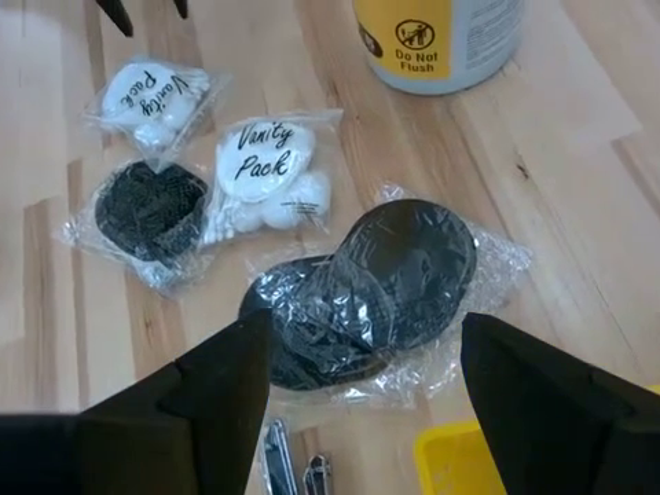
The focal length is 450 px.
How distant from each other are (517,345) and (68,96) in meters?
0.439

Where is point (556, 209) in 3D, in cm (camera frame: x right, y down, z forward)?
(13.4, -2.3, 26.6)

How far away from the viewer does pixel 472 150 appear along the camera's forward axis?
0.290 meters

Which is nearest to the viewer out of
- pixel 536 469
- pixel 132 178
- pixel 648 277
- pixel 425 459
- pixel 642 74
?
pixel 536 469

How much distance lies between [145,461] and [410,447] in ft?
0.734

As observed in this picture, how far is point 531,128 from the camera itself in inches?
11.26

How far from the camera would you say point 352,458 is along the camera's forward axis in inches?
9.71

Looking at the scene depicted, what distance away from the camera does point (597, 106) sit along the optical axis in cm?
28.1

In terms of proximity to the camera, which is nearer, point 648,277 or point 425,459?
point 425,459

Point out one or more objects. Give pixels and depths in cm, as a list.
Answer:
- yellow tray (459, 462): 22.8 cm
- dark bundles (365, 297): 24.9 cm

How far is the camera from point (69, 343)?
1.022 feet

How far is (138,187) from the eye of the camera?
1.065ft

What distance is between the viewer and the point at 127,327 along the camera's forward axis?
30.5 cm

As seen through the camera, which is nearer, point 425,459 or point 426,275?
point 425,459

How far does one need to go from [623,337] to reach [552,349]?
195 millimetres

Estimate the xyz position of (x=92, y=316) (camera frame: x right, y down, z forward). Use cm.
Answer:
(-16.9, 4.9, 31.4)

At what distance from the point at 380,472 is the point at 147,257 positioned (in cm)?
20.0

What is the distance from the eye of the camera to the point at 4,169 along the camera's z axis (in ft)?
1.254
